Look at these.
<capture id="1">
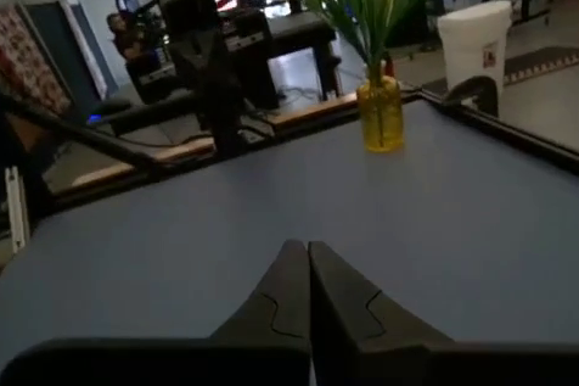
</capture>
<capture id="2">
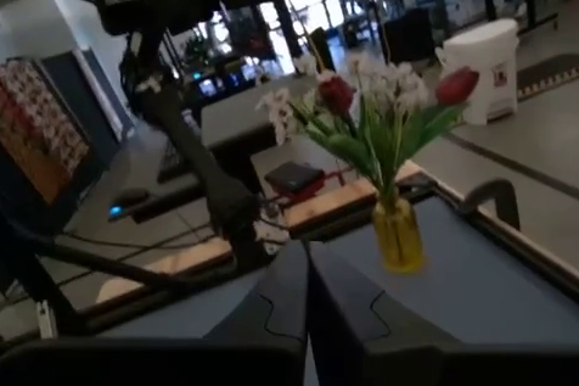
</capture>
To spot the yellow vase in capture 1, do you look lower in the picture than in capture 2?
No.
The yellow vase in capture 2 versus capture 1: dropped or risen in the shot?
Dropped.
